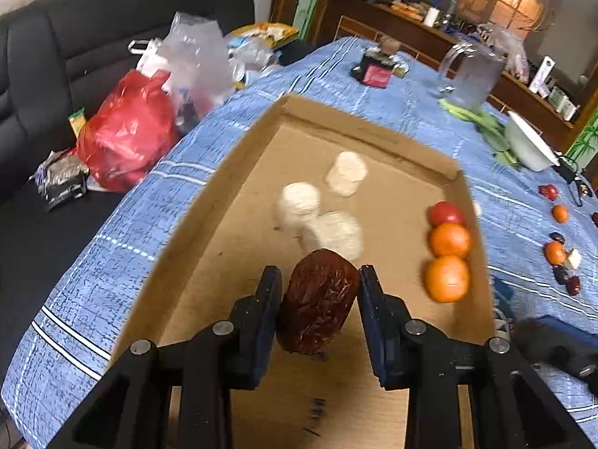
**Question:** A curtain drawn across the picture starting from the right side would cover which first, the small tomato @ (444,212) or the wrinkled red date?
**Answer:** The small tomato

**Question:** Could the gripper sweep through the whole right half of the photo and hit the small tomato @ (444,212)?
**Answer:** Yes

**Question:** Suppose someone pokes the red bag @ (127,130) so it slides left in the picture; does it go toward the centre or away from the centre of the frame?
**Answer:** Away from the centre

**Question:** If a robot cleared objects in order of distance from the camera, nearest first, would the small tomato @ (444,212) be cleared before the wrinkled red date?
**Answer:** No

